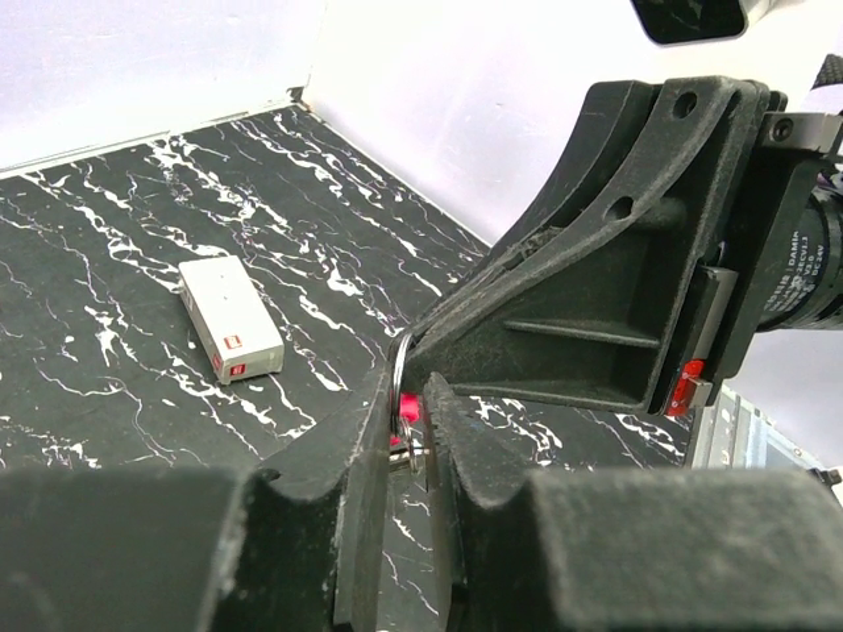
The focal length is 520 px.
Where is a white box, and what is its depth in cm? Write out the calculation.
Location: (232, 321)
Endpoints: (198, 331), (263, 302)
Apparent size = √((263 − 198)² + (331 − 302)²) = 71 px
Actual size ≈ 5.9 cm
Distance = focal length × actual size / apparent size = 520 × 5.9 / 71 = 43.2 cm
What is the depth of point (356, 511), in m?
0.076
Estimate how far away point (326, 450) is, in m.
0.088
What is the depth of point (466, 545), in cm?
5.2
